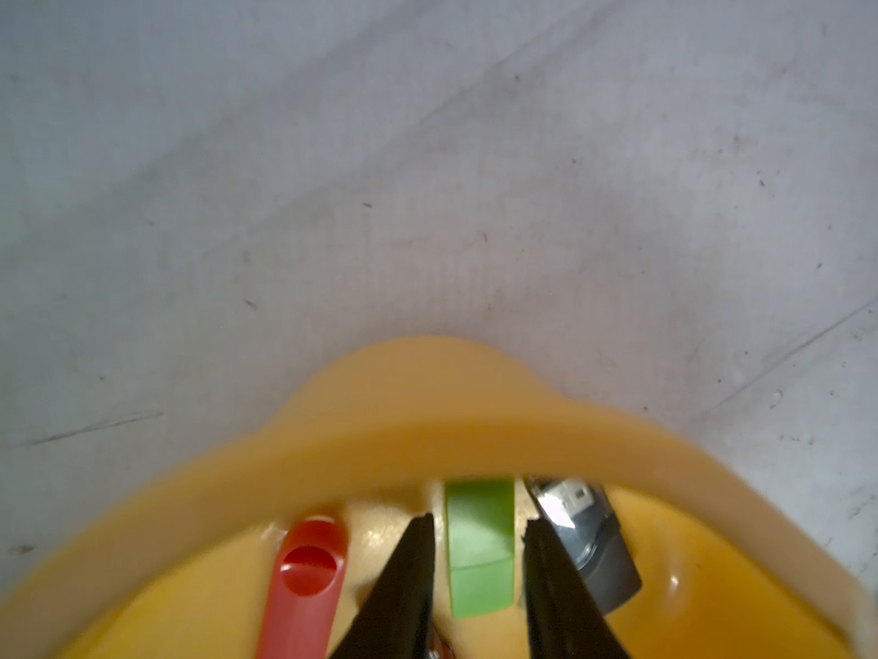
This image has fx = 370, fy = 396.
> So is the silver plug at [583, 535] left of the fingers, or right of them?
right
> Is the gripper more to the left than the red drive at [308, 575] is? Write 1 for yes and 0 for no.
0
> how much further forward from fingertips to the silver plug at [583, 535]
0.8 centimetres
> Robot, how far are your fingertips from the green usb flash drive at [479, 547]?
0.3 centimetres
